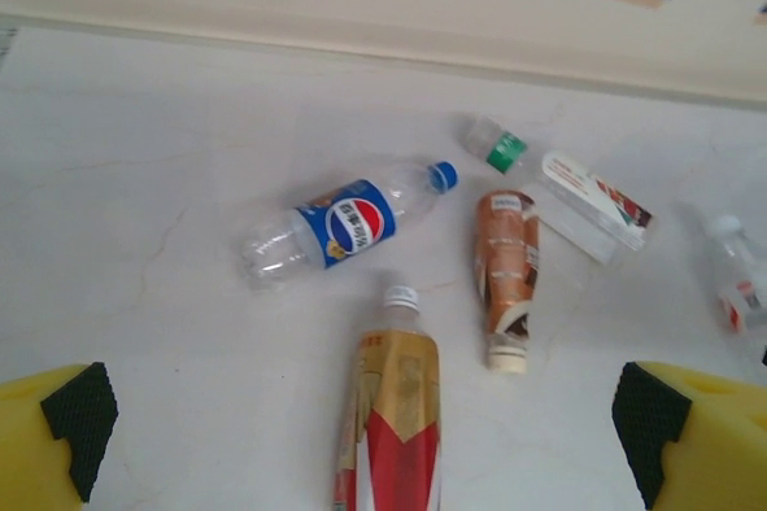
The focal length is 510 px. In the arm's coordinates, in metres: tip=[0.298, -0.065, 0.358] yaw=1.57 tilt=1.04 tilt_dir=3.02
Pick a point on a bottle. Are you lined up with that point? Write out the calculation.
Bottle: at (339, 225)
Going straight down, the gripper lands at: (265, 497)
Error right in the picture: about 0.042 m
Error up in the picture: about 0.203 m
Picture right, in the arm's axes = (cos(yaw), sin(yaw)) = (cos(1.57), sin(1.57)) = (0.001, 1.000)
Picture up, in the arm's axes = (-sin(yaw), cos(yaw)) = (-1.000, 0.001)
Move = error right * picture right + error up * picture up = 0.042 * (0.001, 1.000) + 0.203 * (-1.000, 0.001) = (-0.203, 0.042) m
Target = tip + move = (0.298, -0.065) + (-0.203, 0.042) = (0.095, -0.023) m
Distance to move = sqrt((-0.203)^2 + 0.042^2) = 0.207 m
Lined up (within 0.02 m)? 0.207 >= 0.02, so no
